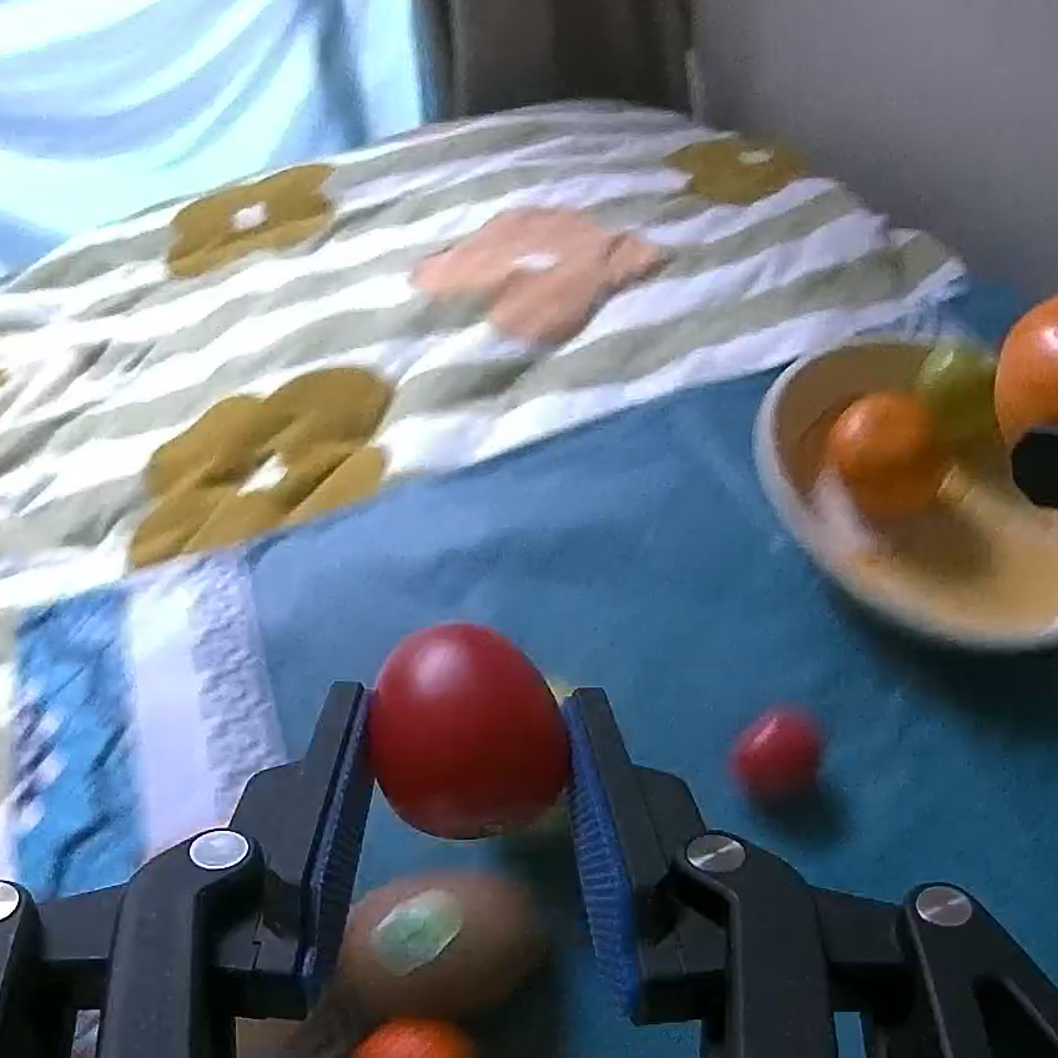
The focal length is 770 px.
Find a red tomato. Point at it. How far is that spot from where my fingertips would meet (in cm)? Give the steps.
Where the fingertips would meet: at (468, 713), depth: about 13.1 cm
Red tomato: at (470, 749), depth: about 10.5 cm
Forward = object depth - fingertip depth = 10.5 - 13.1 = -2.6 cm
Right of the fingertips: about 0.0 cm
Down from the fingertips: about -0.1 cm
Distance = sqrt(forward^2 + right^2 + down^2) = sqrt((-2.6)^2 + 0.0^2 + (-0.1)^2) = 2.6 cm
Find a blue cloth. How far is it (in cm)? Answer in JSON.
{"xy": [221, 28], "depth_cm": 119.4}
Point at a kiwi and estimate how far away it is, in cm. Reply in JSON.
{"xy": [428, 946], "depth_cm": 19.8}
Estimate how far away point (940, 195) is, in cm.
91.9
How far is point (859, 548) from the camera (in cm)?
31.3
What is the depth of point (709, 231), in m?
0.884
